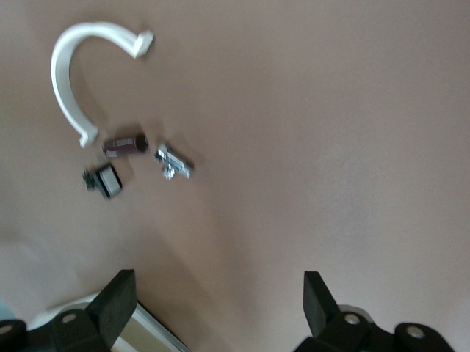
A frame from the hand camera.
Q1. How far left/right must the TCP travel to sit in line with the white curved clamp? Use a full sentence.
A1. The sideways correction needed to align the end effector with the white curved clamp is 11.2 cm left.

Q2. Give the depth of the white curved clamp relative to the camera. Use a full sentence.
A2. The white curved clamp sits 33.6 cm from the camera.

Q3. Using the camera on my hand, how far up or down is the white curved clamp from where I point? Use a full sentence.
A3. The up/down offset of the white curved clamp from the tool axis, in the end effector's frame, is 20.7 cm up.

